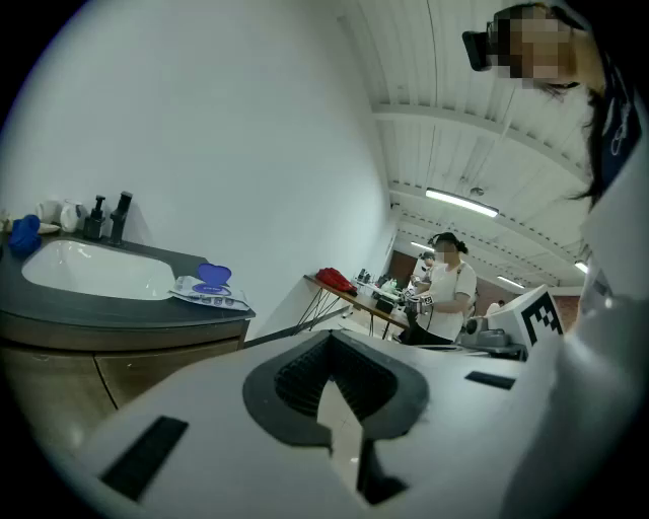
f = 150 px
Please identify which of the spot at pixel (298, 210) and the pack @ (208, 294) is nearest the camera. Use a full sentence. Of the spot at pixel (298, 210) and the pack @ (208, 294), the shallower in depth is the pack @ (208, 294).
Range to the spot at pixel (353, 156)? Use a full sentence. The range from the camera to the spot at pixel (353, 156) is 145 centimeters.
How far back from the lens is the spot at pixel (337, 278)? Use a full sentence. Measured from the camera, the spot at pixel (337, 278) is 150 centimeters away.
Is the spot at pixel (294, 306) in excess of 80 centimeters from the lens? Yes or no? Yes
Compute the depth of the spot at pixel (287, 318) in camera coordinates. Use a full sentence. The estimated depth of the spot at pixel (287, 318) from the camera is 146 centimeters.
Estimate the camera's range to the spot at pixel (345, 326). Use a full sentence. In this image, the depth of the spot at pixel (345, 326) is roughly 246 centimeters.
